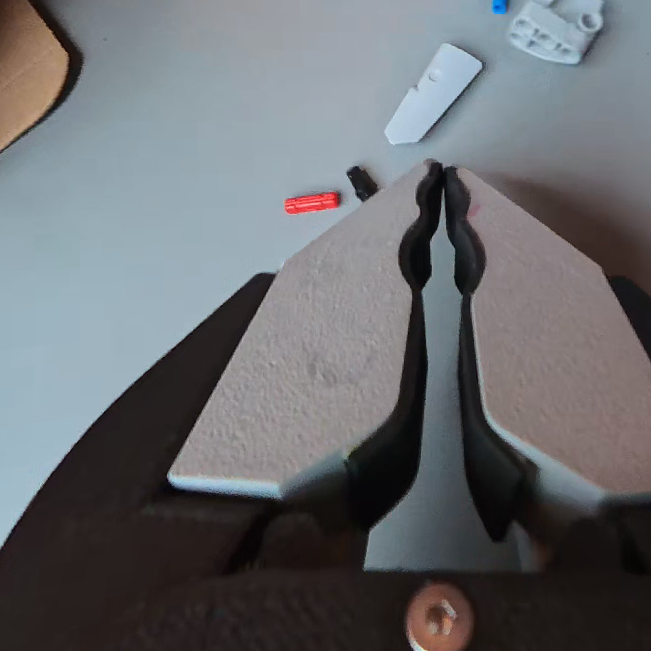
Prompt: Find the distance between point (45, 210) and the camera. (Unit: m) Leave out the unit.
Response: 0.196

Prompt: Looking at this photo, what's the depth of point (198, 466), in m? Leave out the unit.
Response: 0.075

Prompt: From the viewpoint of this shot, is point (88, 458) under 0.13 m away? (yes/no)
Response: yes

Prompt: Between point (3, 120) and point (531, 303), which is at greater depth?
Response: point (3, 120)

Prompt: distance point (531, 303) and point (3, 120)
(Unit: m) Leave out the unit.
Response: 0.189

